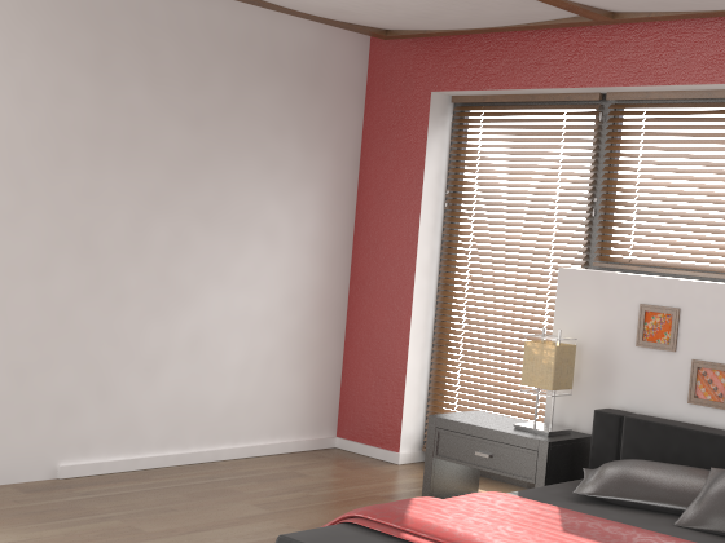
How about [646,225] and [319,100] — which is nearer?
[646,225]

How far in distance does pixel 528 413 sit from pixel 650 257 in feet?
3.52

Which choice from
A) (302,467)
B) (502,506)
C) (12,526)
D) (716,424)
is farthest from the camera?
(302,467)

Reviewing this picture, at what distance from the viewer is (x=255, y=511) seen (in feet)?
16.9

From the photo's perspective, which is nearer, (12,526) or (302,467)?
(12,526)

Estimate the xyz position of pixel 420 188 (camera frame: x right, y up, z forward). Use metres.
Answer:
(0.32, 0.47, 6.44)

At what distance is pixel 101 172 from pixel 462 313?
2.17 metres

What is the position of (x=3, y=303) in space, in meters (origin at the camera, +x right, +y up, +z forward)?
(-1.62, -0.14, 5.14)

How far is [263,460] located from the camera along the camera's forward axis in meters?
6.24

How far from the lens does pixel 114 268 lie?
556cm

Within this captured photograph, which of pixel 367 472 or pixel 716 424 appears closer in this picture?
pixel 716 424

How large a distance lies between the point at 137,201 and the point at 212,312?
0.76 m

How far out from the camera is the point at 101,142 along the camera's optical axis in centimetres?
545

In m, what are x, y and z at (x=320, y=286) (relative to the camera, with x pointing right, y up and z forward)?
(-0.24, -0.09, 6.61)

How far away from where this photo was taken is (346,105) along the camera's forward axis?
663cm

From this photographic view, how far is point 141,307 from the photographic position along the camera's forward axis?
5701 millimetres

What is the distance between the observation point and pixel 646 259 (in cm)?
574

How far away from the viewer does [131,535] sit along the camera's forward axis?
458cm

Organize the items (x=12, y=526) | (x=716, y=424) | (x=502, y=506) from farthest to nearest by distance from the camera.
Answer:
1. (x=716, y=424)
2. (x=12, y=526)
3. (x=502, y=506)

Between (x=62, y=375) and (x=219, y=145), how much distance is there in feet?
4.76

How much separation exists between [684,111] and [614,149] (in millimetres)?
400

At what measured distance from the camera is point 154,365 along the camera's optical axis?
19.0ft

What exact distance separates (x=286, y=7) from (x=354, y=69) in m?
1.06
